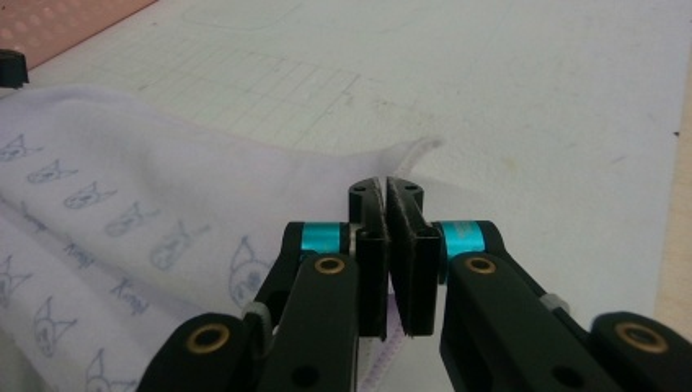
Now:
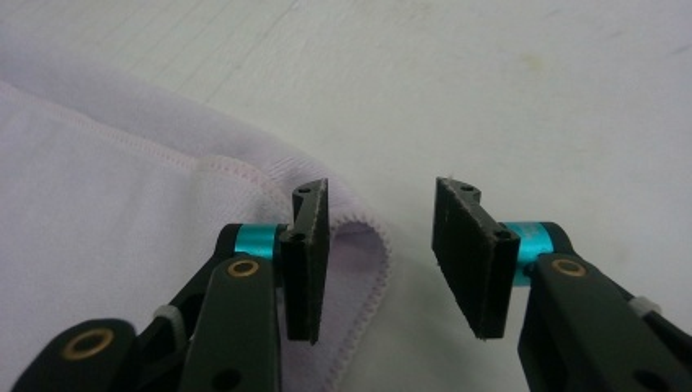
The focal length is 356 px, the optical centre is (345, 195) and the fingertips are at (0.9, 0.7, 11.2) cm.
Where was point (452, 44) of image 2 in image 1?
[449, 147]
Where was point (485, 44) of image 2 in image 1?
[474, 148]
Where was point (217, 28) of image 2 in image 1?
[269, 125]
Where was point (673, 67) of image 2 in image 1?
[613, 172]
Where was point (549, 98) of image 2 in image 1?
[522, 192]
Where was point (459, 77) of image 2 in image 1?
[454, 173]
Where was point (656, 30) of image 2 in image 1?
[601, 143]
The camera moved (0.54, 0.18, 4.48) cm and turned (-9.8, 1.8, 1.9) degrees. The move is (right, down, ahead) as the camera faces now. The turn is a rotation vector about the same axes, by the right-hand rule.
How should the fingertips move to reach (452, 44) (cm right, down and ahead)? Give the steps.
Same point in image 1: (449, 147)
Lens distortion: small
Corrected for the turn = (449, 147) rotated by (9.8, -1.8, -1.9) degrees = (438, 80)
Parallax in y = 80 - 44 = 36 px
Pixels from centre = 80 - 195 = -115 px
Depth = (focal length * move down - pixels from centre * move ahead) / parallax = (356 * 0.18 - (-115) * 4.48) / 36 = (64.08 - (-515.2)) / 36 = 579.28 / 36 = 16.1 cm
Right of the camera = (x - centre x) * depth / focal length = (452 - 345) * 16.1 / 356 = 4.8 cm
Down from the camera = (y - centre y) * depth / focal length = (44 - 195) * 16.1 / 356 = -6.8 cm
From the fingertips = (right, down, depth) - fingertips = (4.8, -6.8, 16.1) - (0.9, 0.7, 11.2) = (3.9, -7.5, 4.9) cm
Between the fingers? no
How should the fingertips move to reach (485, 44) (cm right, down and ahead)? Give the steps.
Same point in image 1: (474, 148)
Lens distortion: small
Corrected for the turn = (474, 148) rotated by (9.8, -1.8, -1.9) degrees = (464, 81)
Parallax in y = 81 - 44 = 37 px
Pixels from centre = 81 - 195 = -114 px
Depth = (focal length * move down - pixels from centre * move ahead) / parallax = (356 * 0.18 - (-114) * 4.48) / 37 = (64.08 - (-510.72)) / 37 = 574.8 / 37 = 15.5 cm
Right of the camera = (x - centre x) * depth / focal length = (485 - 345) * 15.5 / 356 = 6.1 cm
Down from the camera = (y - centre y) * depth / focal length = (44 - 195) * 15.5 / 356 = -6.6 cm
From the fingertips = (right, down, depth) - fingertips = (6.1, -6.6, 15.5) - (0.9, 0.7, 11.2) = (5.2, -7.3, 4.3) cm
Between the fingers? no
